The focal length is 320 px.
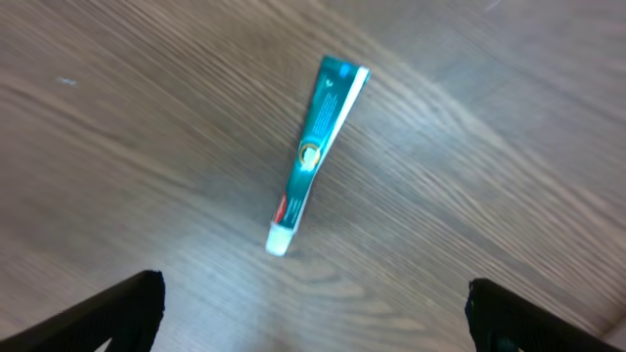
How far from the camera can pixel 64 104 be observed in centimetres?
23.3

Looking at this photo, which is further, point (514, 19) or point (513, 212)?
point (513, 212)

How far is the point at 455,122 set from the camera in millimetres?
231

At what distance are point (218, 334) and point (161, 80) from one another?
21.2 centimetres

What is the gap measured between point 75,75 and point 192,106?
0.285 feet

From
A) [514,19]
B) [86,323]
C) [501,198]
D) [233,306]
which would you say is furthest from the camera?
[233,306]

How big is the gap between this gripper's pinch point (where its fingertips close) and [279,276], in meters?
0.173

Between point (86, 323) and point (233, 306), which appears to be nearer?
point (86, 323)

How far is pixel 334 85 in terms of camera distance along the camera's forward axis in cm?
21.9

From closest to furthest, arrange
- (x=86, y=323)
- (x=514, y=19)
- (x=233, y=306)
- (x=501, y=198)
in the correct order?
(x=86, y=323) → (x=514, y=19) → (x=501, y=198) → (x=233, y=306)

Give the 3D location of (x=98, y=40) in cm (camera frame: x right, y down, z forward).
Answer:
(-15.3, -9.7, 22.3)

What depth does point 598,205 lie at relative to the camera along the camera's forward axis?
0.243 metres

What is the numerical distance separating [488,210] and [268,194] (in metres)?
0.171

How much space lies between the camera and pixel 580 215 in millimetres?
245

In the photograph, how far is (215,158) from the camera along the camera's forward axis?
0.787ft

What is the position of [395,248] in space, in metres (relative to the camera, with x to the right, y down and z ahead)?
(0.065, 0.057, 0.253)

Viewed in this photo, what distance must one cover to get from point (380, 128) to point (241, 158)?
0.106m

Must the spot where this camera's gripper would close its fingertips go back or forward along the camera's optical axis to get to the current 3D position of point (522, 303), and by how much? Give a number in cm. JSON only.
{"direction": "back", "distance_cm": 2.2}

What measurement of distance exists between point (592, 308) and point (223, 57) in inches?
14.00

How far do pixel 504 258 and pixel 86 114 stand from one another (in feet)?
1.121

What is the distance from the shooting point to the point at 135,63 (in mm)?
226

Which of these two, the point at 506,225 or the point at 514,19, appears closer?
the point at 514,19

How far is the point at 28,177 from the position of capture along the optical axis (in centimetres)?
24.5

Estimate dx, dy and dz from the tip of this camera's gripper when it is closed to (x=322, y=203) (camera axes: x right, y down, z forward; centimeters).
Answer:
(0.7, -1.3, 15.1)

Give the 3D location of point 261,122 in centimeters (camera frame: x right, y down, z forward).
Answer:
(-3.9, -4.0, 23.4)

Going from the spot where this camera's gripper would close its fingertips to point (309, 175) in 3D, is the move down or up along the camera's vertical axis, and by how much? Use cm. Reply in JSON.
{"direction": "up", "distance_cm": 3.5}

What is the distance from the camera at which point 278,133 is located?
0.771 feet
